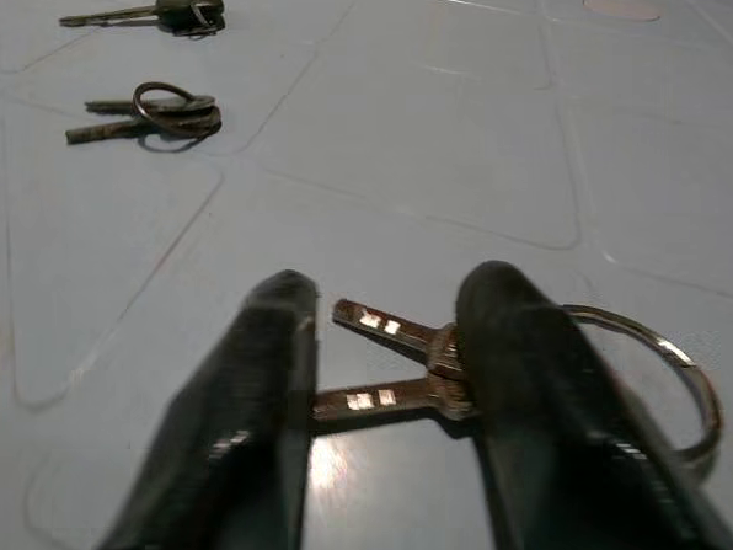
> In three-dimensional space, how far apart are point x=7, y=110 and point x=506, y=143? Tell me briefly.
roughly 17.7 centimeters
> Depth estimate for point x=685, y=94, please. Tell me briefly.
It's roughly 22.7 centimeters from the lens.
> What's nearer the camera in this picture, point x=7, y=110 or point x=587, y=271? Tell me briefly.
Point x=587, y=271 is closer.
> In this image, which is closer: point x=514, y=43 or point x=680, y=134? Tell me briefly.
I'd say point x=680, y=134.
> Need depth of point x=33, y=20 from the camera. Tell me briefly.
23.5 centimeters from the camera.
> Let me check the distance from point x=33, y=20 to point x=587, y=271. Tell me briefly.
That's roughly 26.7 centimeters.
> How far from the camera would you say point x=506, y=143 is? Tell me briefly.
I'd estimate 18.1 centimeters.
